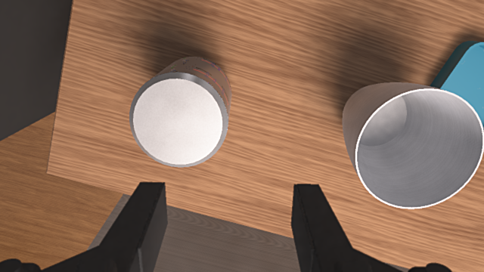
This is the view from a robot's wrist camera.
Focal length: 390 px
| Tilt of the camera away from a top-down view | 18 degrees |
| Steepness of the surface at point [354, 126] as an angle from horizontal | 86 degrees |
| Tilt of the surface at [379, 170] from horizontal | 80 degrees |
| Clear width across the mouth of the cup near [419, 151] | 0.095 m |
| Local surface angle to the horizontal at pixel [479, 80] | 0 degrees |
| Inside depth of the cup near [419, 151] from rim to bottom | 0.104 m |
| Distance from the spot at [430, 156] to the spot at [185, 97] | 0.227 m |
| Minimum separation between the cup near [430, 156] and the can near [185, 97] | 0.098 m |
